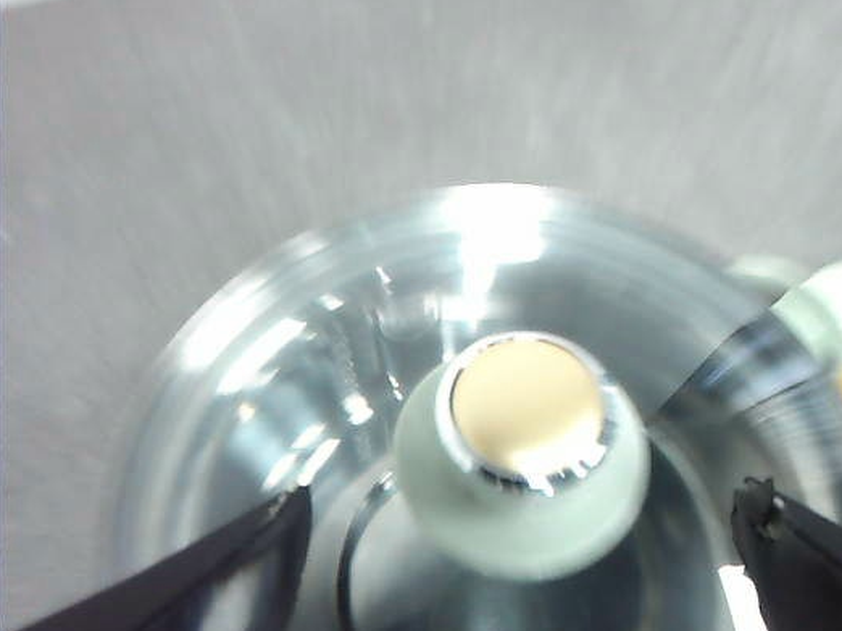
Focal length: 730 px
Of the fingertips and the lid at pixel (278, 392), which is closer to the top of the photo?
The lid at pixel (278, 392) is closer to the top edge than the fingertips.
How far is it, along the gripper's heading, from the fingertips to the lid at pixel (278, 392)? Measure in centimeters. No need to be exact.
It's 13cm.
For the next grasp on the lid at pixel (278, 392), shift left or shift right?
Pretty sure it's left.
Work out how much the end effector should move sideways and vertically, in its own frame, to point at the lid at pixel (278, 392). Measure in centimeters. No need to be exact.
You'd move 9cm to the left and 4cm down.
